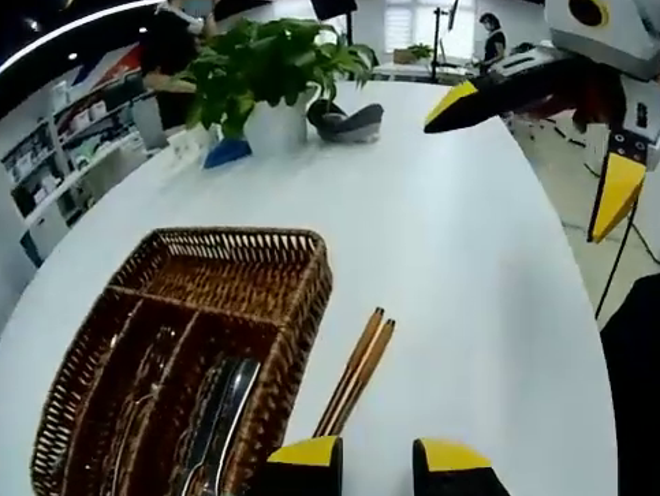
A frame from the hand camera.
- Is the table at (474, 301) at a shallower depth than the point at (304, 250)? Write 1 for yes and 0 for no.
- 1
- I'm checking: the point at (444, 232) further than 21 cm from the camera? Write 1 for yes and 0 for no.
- 1
